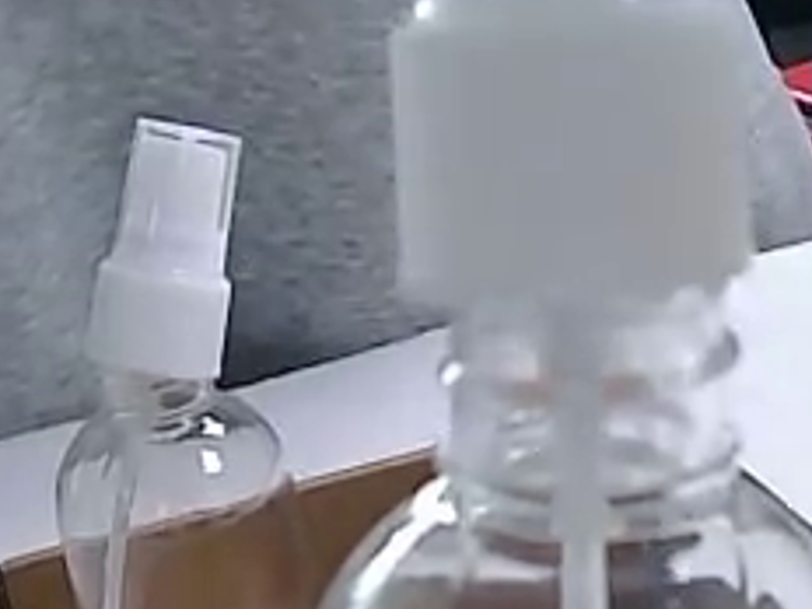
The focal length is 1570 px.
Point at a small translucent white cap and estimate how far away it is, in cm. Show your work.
Location: (162, 281)
Endpoints: (150, 376), (186, 127)
Apparent size = √((186 - 150)² + (376 - 127)²) = 252 px
Actual size ≈ 4.4 cm
Distance from the camera = focal length × actual size / apparent size = 1570 × 4.4 / 252 = 27.4 cm
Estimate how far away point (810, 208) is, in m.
0.664
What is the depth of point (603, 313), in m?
0.096
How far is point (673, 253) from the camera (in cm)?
9.5
